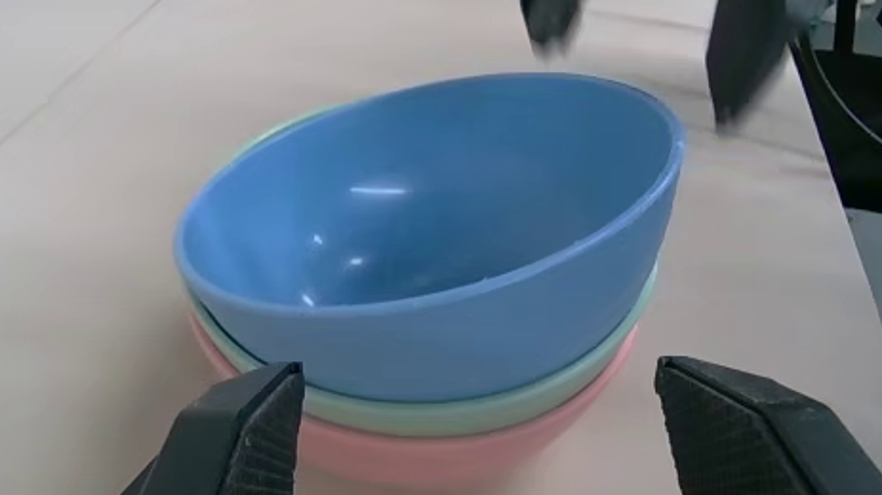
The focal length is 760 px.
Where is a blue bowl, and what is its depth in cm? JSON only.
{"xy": [368, 250], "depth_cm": 25.4}
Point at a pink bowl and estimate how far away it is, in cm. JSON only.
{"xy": [423, 463], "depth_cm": 18.2}
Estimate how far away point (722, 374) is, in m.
0.092
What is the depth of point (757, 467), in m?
0.074
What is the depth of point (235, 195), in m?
0.225
